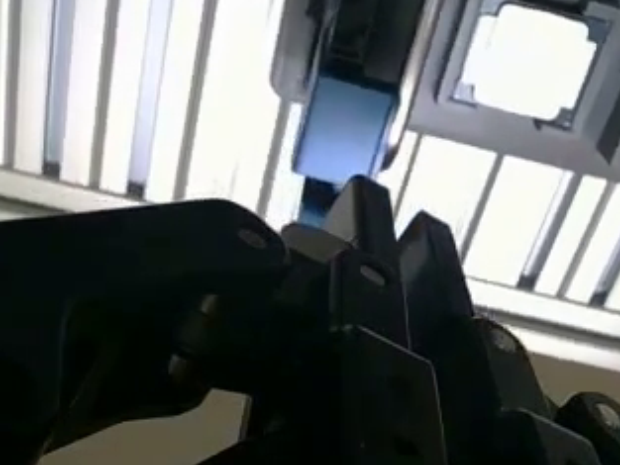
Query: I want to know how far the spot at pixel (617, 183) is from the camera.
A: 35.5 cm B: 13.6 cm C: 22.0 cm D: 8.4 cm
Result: A
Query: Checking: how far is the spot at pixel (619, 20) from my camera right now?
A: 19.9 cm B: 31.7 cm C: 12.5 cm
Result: B
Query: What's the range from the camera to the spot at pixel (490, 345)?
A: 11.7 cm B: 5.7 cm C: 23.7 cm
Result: A
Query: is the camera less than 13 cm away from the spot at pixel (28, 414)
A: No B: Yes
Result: B
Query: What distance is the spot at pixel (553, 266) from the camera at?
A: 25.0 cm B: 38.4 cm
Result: B
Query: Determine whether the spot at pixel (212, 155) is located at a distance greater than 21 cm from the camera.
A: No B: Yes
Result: B
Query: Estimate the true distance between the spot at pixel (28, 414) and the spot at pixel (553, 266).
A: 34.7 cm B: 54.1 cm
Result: A
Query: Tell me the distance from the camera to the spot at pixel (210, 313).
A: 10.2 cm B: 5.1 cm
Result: A
